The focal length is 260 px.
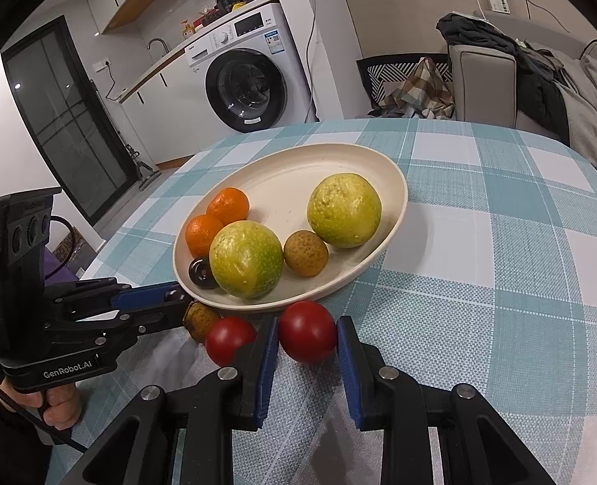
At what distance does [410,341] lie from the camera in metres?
0.130

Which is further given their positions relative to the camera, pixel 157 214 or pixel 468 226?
pixel 157 214

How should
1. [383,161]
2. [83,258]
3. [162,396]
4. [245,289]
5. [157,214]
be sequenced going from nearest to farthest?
[162,396] < [245,289] < [383,161] < [157,214] < [83,258]

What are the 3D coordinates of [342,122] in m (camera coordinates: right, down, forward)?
(0.072, -0.200, 0.393)

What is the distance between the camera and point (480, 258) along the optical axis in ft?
0.492

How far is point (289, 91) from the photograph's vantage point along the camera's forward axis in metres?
1.147

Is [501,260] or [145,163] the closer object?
[501,260]

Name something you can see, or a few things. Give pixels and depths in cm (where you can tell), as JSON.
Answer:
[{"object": "tap", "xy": [164, 45]}, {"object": "red tomato", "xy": [307, 331], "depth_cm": 11.6}]

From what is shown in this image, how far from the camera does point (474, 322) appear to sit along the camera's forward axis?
12.1 centimetres

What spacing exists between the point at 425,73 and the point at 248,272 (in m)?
1.571

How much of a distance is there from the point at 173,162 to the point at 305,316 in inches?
98.03

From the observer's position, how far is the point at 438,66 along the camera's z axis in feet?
3.614

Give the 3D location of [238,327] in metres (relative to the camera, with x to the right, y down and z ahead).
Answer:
(-0.033, 0.046, 0.134)

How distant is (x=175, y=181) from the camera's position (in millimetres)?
458

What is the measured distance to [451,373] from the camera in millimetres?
107

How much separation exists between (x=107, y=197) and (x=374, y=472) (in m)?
2.755

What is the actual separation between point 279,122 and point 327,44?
51.2 centimetres

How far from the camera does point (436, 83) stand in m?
1.111
